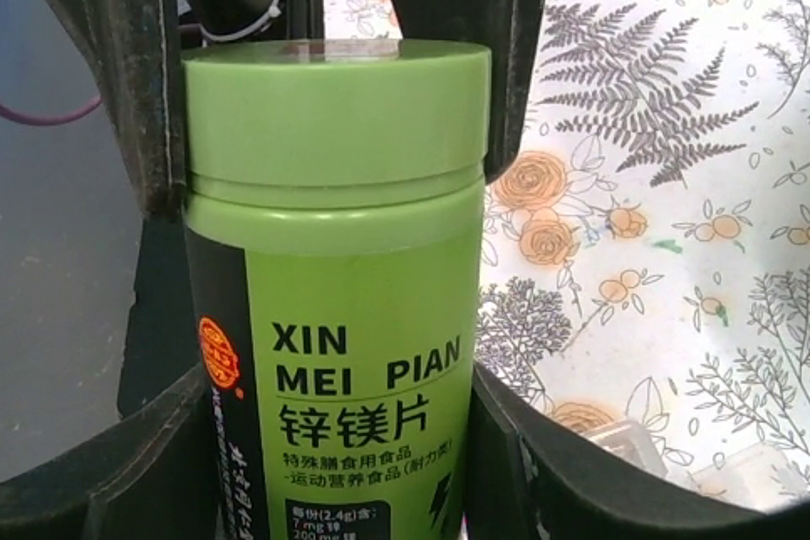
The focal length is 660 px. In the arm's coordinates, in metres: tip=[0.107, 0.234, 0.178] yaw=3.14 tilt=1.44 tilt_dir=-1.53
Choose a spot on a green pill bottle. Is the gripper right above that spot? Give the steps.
Green pill bottle: pixel (337, 198)
Spot straight below the gripper: (345, 373)
Error right in the picture ≈ 0.021 m
Error up in the picture ≈ -0.007 m (as if seen from straight overhead; perspective puts the point's pixel above the landing spot)
Picture right, in the arm's axes = (cos(yaw), sin(yaw)) = (cos(3.14), sin(3.14)) = (-1.000, 0.002)
Picture up, in the arm's axes = (-sin(yaw), cos(yaw)) = (-0.002, -1.000)
Move = error right × picture right + error up × picture up = 0.021 × (-1.000, 0.002) + (-0.007) × (-0.002, -1.000) = (-0.021, 0.007) m
Goal = tip + move = (0.107, 0.234) + (-0.021, 0.007) = (0.086, 0.241) m
Length of the move = √((-0.021)² + 0.007²) = 0.022 m
Lined up (within 0.02 m)? 0.022 ≥ 0.02, so no
